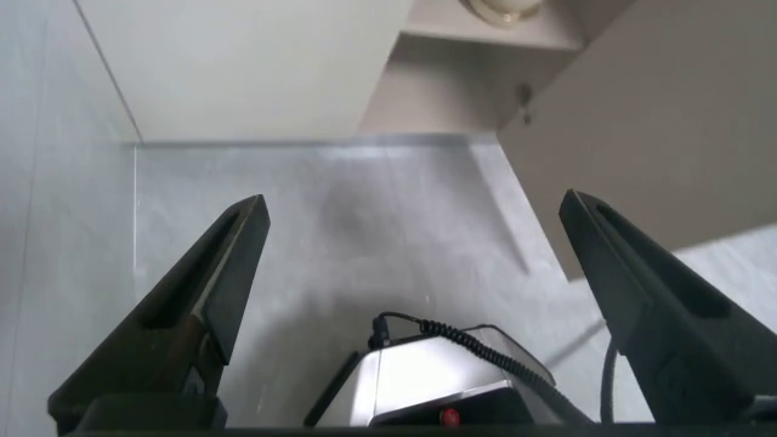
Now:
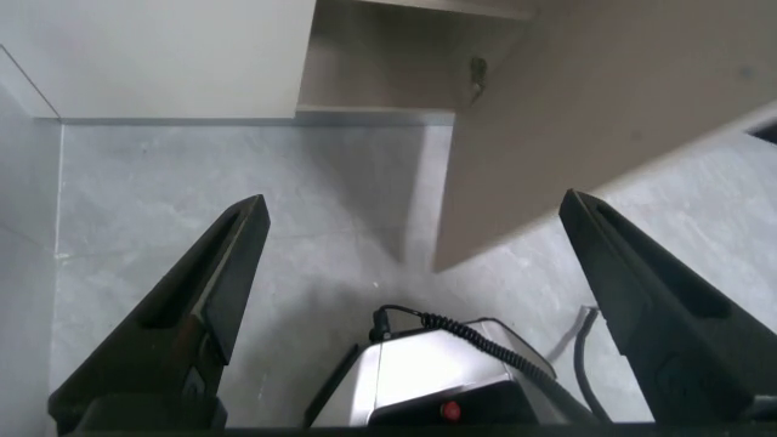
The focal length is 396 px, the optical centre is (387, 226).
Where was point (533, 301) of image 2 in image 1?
[572, 313]
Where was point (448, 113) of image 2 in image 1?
[492, 134]
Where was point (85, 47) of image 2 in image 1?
[184, 79]
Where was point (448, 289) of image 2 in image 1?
[493, 302]
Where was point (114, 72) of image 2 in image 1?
[203, 100]
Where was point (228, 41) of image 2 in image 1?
[312, 72]
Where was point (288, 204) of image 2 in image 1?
[343, 221]
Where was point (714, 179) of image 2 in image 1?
hidden
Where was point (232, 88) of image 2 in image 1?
[304, 113]
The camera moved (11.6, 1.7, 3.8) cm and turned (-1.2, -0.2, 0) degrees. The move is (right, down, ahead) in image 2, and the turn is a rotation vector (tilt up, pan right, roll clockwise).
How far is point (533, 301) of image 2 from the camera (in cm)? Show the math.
Same point in image 1: (572, 313)
Lens distortion: small
Without the rotation = (572, 313) rotated by (1.2, 0.2, 0) degrees = (573, 304)
Parallax in x = 573 - 533 = 40 px
Pixels from centre = 573 - 387 = 186 px
Depth = (focal length × move right - pixels from centre × move ahead) / parallax = (396 × 11.6 - 186 × 3.8) / 40 = (4593.6 - 706.8) / 40 = 3886.8 / 40 = 97.2 cm
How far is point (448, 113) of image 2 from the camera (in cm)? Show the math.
Same point in image 1: (492, 134)
Lens distortion: small
Without the rotation = (492, 134) rotated by (1.2, 0.2, 0) degrees = (494, 125)
Parallax in x = 494 - 448 = 46 px
Pixels from centre = 494 - 387 = 107 px
Depth = (focal length × move right - pixels from centre × move ahead) / parallax = (396 × 11.6 - 107 × 3.8) / 46 = (4593.6 - 406.6) / 46 = 4187 / 46 = 91.0 cm
